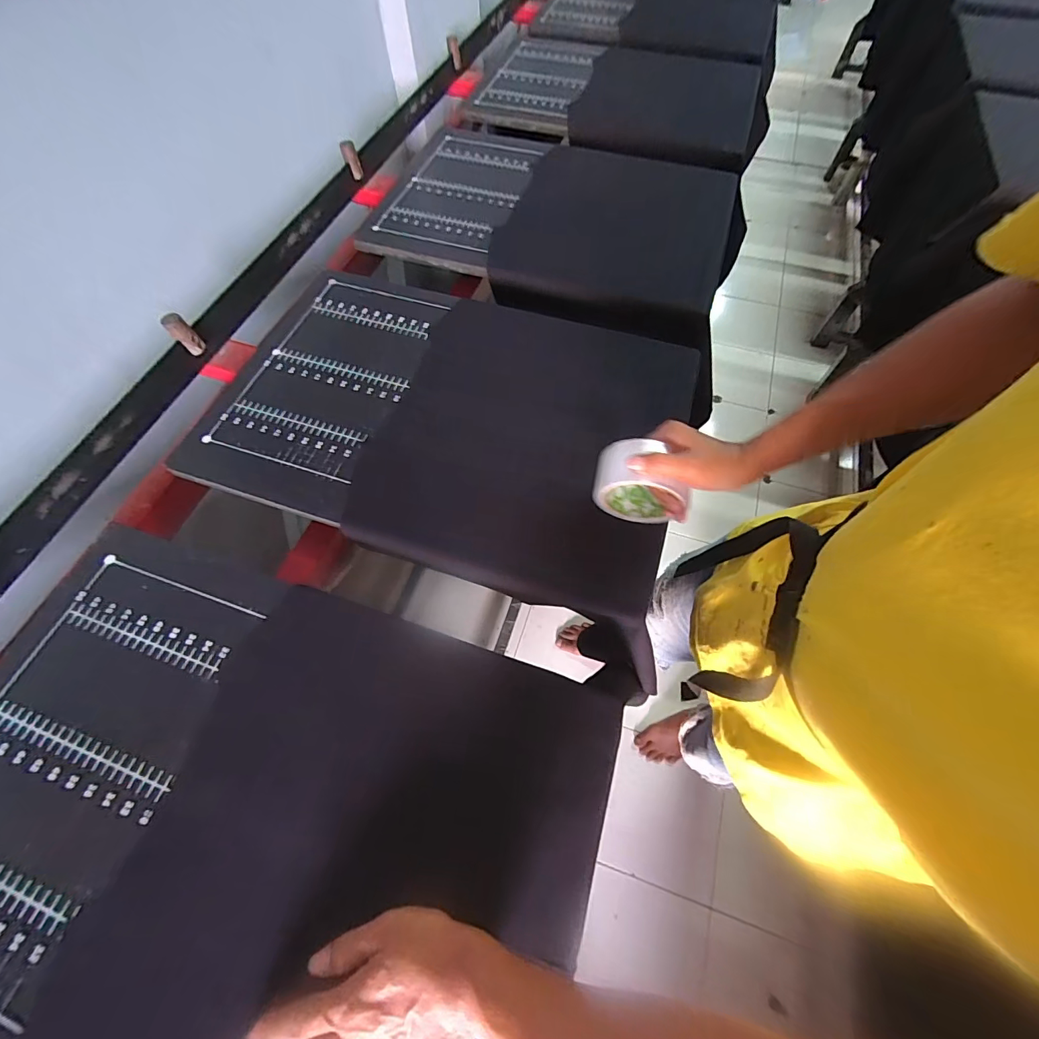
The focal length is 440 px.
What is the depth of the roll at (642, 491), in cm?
46.1
